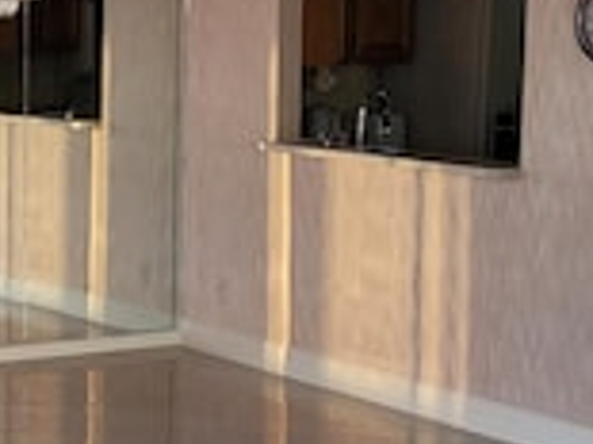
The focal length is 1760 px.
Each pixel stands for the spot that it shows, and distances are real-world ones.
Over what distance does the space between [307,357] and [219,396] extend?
54 cm

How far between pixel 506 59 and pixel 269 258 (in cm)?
136

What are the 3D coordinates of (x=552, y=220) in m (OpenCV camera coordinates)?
(0.92, -0.01, 6.59)

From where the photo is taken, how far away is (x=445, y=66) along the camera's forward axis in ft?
26.4

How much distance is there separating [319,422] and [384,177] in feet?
3.52

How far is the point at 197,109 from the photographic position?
8294 mm

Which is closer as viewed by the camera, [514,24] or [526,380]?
[526,380]

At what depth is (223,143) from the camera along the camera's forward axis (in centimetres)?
817

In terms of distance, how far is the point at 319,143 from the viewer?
309 inches

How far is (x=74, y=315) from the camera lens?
8.65m

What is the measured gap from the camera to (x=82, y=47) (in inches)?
351

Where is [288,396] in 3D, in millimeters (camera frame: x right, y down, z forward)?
(-37, 732, 7438)

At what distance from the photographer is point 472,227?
6920 millimetres

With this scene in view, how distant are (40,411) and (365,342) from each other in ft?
4.63

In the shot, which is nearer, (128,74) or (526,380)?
(526,380)

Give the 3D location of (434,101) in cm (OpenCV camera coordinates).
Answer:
(61, -54, 812)

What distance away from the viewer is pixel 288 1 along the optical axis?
7782 millimetres

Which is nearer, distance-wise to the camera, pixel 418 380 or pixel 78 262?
pixel 418 380

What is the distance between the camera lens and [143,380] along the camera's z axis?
766 cm

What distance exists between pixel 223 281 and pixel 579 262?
2.19 meters

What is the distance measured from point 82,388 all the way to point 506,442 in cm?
184
